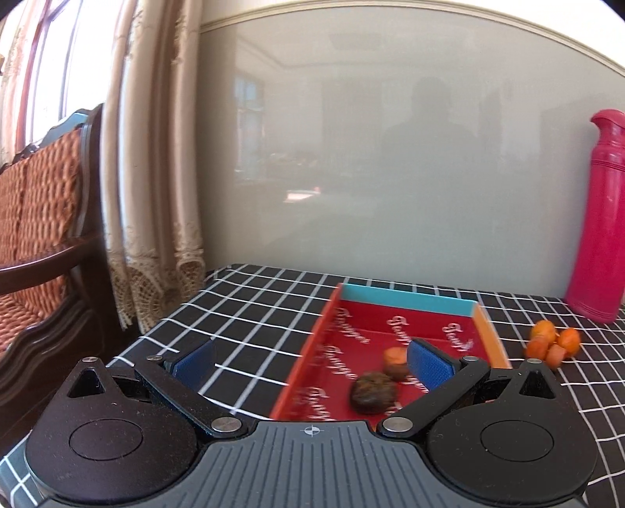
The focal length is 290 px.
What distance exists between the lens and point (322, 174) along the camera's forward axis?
20.07 inches

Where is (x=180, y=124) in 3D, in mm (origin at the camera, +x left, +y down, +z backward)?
(248, -274, -458)

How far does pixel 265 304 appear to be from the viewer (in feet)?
1.318

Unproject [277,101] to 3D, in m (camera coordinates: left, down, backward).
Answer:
(0.065, -0.320, -0.483)

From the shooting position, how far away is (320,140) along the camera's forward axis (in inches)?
19.31

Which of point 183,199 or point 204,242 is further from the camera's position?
point 204,242

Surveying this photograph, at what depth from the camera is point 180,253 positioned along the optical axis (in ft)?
1.791

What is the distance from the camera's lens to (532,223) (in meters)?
0.425

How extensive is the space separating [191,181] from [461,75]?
54.1 centimetres

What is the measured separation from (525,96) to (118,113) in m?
0.752

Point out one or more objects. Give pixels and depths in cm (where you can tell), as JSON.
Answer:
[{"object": "curtain", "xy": [152, 156], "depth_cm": 46.4}, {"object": "red box", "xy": [352, 340], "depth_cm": 32.3}, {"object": "dark brown fruit", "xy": [373, 391], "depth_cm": 21.5}, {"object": "wooden armchair", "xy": [43, 219]}]

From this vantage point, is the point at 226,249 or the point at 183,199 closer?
the point at 183,199

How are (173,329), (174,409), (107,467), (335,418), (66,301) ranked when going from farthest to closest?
(66,301), (173,329), (335,418), (174,409), (107,467)

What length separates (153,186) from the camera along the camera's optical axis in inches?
19.08

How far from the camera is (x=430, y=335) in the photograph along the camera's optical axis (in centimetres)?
32.3

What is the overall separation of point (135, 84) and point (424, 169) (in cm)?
54.5

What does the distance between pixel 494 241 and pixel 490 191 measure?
92 millimetres

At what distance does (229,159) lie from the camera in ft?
1.793
